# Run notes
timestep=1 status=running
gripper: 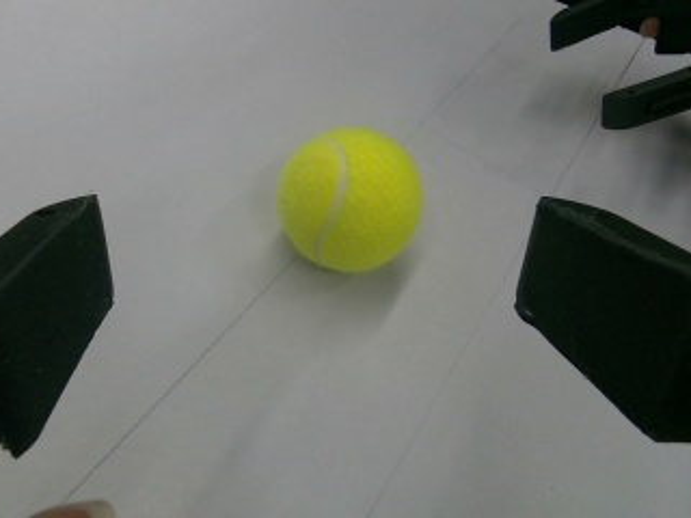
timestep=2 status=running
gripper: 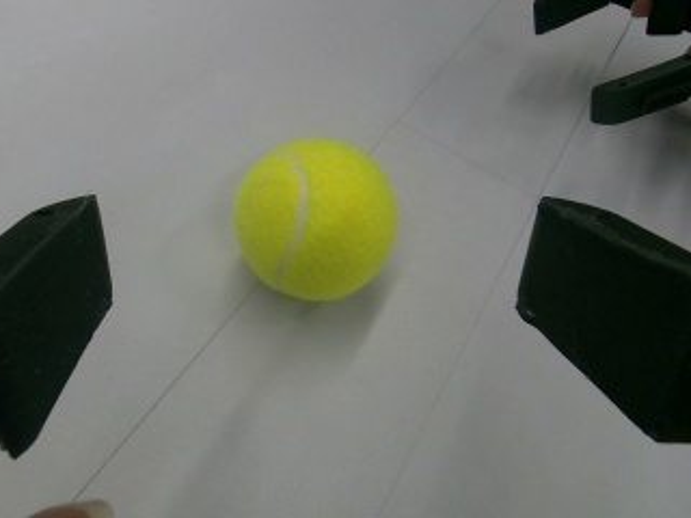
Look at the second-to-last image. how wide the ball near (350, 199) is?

6.3 centimetres.

